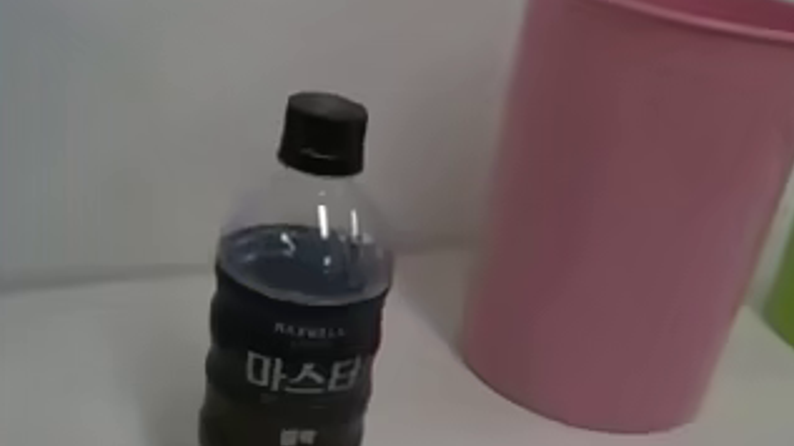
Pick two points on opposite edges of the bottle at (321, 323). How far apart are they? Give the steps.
Physical span ≈ 6.6 cm
Edge pixels: (211, 310), (382, 331)
Span in pixels = sqrt((382 - 211)^2 + (331 - 310)^2) = 172 px
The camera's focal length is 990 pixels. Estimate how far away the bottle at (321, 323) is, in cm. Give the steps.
Depth = focal length * physical span / span in pixels = 990 * 6.6 / 172 = 38.0 cm
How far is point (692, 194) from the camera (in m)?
0.471
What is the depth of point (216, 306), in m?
0.376
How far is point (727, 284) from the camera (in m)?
0.511
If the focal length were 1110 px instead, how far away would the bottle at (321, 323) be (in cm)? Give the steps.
Depth = focal length * physical span / span in pixels = 1110 * 6.6 / 172 = 42.6 cm
